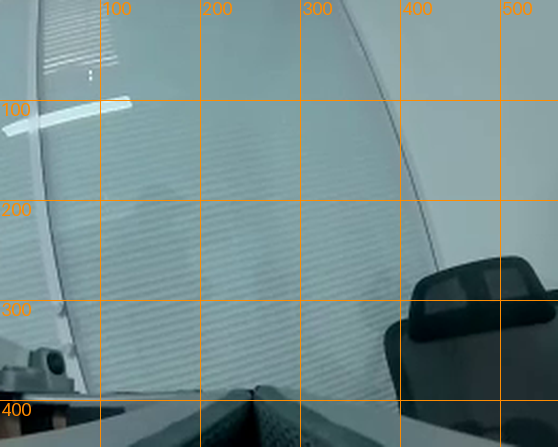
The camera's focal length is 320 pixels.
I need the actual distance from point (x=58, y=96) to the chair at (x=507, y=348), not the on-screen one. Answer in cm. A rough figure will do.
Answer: 141 centimeters.
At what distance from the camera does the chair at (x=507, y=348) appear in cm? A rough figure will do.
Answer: 67 centimeters.
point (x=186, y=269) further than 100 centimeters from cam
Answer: No.
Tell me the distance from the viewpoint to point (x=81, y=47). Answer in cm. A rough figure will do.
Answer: 85 centimeters.
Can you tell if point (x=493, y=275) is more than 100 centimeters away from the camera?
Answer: No.
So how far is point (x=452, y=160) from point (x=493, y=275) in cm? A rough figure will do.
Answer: 45 centimeters.
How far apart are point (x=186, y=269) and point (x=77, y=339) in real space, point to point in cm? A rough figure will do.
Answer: 35 centimeters.
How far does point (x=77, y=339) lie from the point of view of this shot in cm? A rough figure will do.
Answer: 72 centimeters.
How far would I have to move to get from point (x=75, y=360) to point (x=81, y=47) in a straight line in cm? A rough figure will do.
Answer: 94 centimeters.
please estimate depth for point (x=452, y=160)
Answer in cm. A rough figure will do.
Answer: 101 centimeters.
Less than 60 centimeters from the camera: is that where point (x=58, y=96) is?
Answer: No.
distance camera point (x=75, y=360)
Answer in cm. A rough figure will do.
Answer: 70 centimeters.
